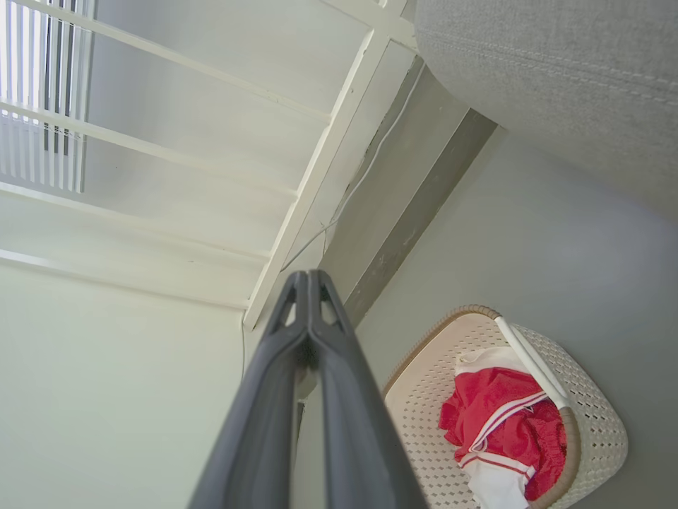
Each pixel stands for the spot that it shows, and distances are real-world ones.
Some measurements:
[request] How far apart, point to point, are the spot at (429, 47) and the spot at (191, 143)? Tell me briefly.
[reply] Approximately 0.763 m.
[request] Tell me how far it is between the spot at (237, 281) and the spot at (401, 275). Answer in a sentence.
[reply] It comes to 0.508 m.
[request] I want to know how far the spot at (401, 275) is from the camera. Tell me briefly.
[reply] 0.814 m or so.
